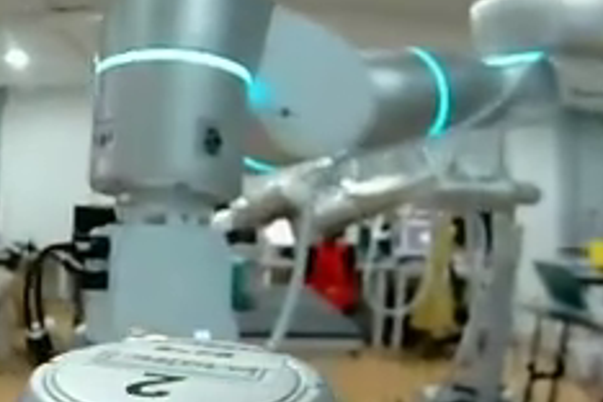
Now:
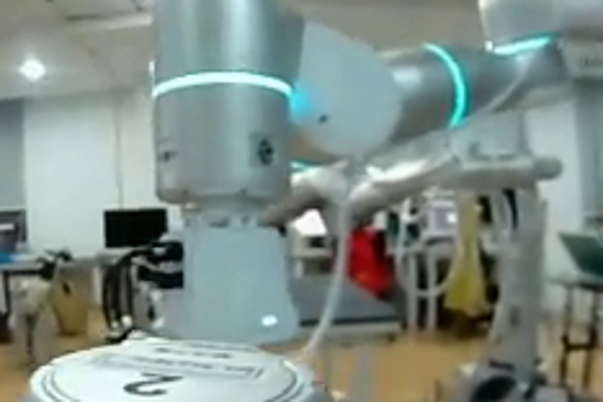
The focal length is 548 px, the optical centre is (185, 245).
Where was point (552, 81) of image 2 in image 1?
[541, 99]
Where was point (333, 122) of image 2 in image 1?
[297, 118]
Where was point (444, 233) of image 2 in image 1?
[416, 252]
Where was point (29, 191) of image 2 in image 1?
[2, 181]
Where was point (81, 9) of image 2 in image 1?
[69, 0]
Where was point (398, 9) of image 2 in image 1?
[387, 25]
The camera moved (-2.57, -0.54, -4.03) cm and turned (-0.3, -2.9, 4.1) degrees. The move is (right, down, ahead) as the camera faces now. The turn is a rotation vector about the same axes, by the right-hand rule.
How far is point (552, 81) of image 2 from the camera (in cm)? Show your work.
Same point in image 1: (541, 99)
Lens distortion: too large to triangulate
Depth by eye ≈ 52.9 cm
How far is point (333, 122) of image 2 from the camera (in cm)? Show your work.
Same point in image 1: (297, 118)
Lens distortion: too large to triangulate
Depth by eye ≈ 39.2 cm
